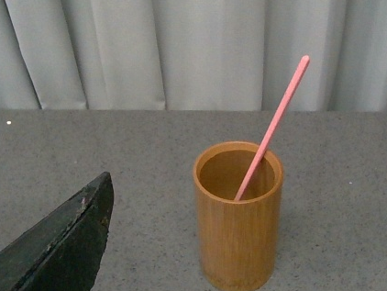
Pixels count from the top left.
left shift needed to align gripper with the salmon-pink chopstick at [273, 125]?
No.

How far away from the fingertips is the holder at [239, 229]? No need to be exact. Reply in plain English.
Measured at the fingertips, my distance to the holder at [239, 229] is 22 cm.

